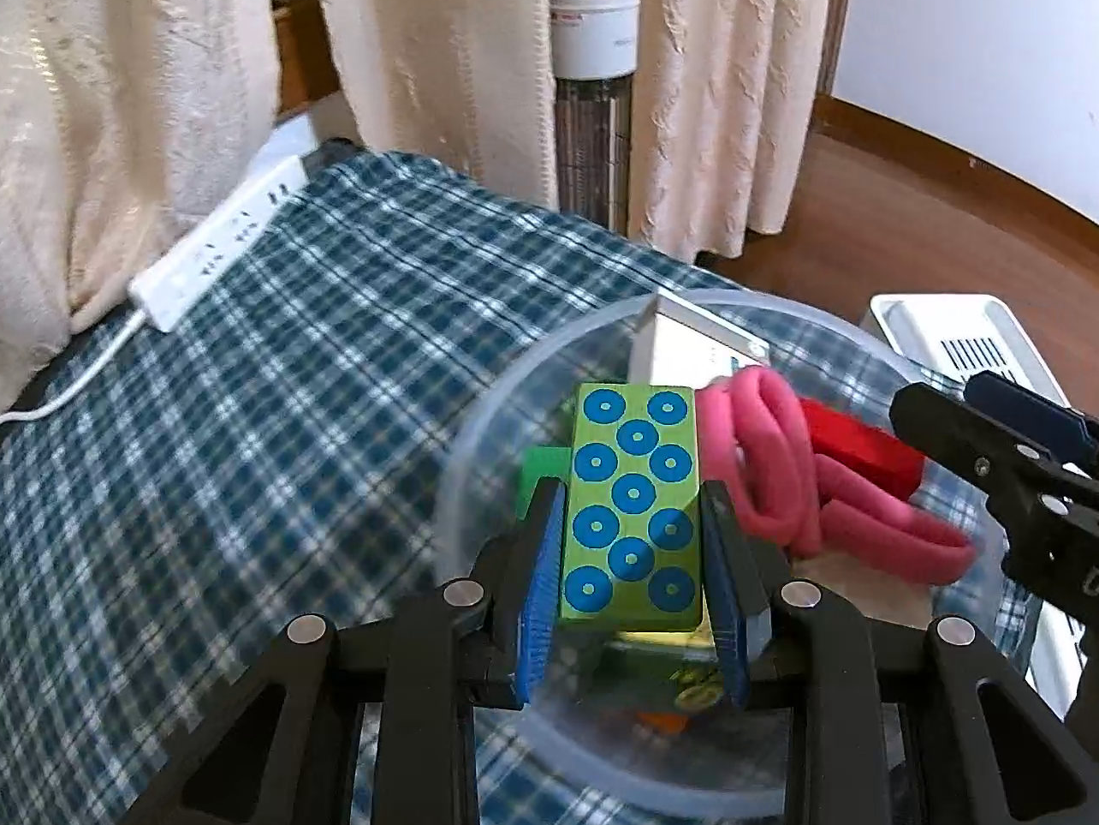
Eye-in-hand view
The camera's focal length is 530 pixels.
The gripper is over the white power strip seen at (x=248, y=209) and must go to the green printed block seen at (x=628, y=561). Which way across the image should it move, right or left?
(1) left
(2) right
(2)
Once the image is turned upside down by a half-turn rotation, is the white power strip on the left or right of the green printed block seen at (x=628, y=561)?
(1) left
(2) right
(2)
To make 'the white power strip is ___ the camera than the green printed block seen at (x=628, y=561)' true, which would you put in the blank, closer to or farther from?
(1) closer to
(2) farther from
(2)
Does the plaid cloth seen at (x=248, y=472) come after or before the image centre in a right-to-left scan?
(1) after
(2) before
(1)
